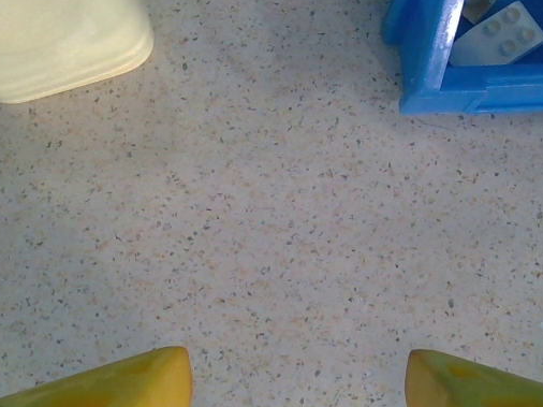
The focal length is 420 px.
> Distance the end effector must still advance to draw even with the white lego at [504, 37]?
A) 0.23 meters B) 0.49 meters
A) 0.23 meters
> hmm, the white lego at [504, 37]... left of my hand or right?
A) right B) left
A) right
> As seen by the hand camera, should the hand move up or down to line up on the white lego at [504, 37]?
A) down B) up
B) up
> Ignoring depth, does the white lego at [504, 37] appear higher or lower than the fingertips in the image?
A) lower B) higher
B) higher
